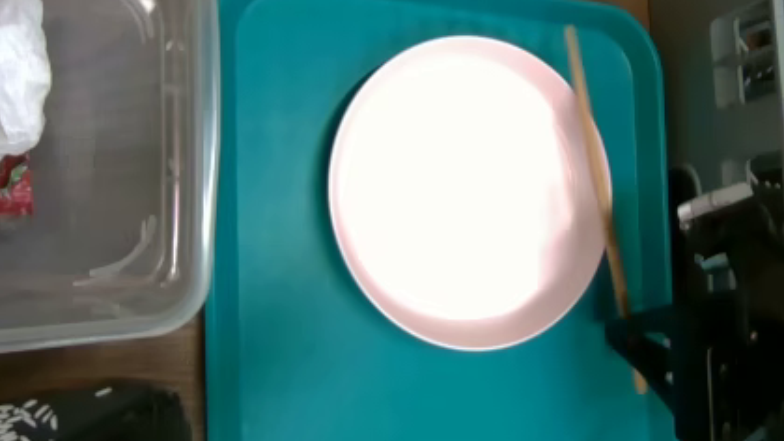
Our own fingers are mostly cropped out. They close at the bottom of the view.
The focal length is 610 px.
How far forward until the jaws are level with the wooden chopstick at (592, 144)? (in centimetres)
About 30.4 centimetres.
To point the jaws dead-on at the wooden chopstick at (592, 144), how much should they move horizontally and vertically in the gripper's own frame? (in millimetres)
Right by 73 millimetres, then down by 65 millimetres.
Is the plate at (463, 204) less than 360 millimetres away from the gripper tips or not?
Yes.
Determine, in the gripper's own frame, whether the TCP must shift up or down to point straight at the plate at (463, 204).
Down.
